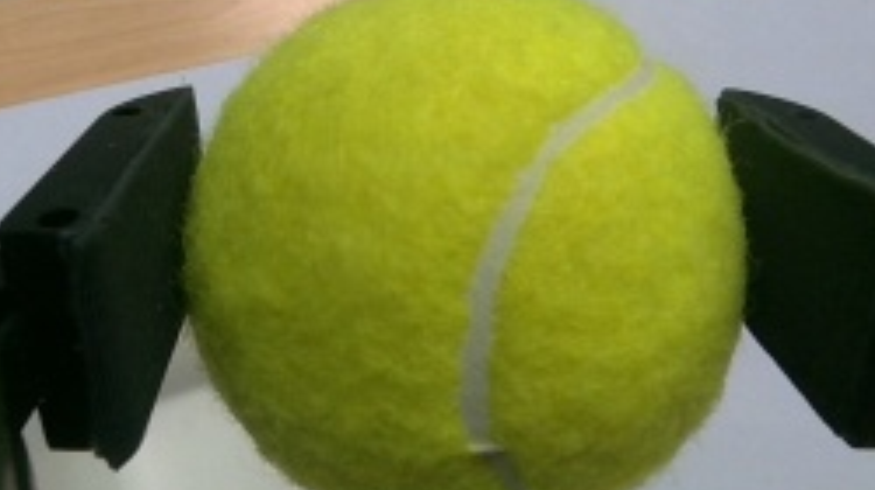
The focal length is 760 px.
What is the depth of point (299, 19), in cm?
38.9
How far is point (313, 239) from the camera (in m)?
0.06
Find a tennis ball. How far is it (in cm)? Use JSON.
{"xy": [463, 243], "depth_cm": 6.0}
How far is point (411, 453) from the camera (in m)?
0.06
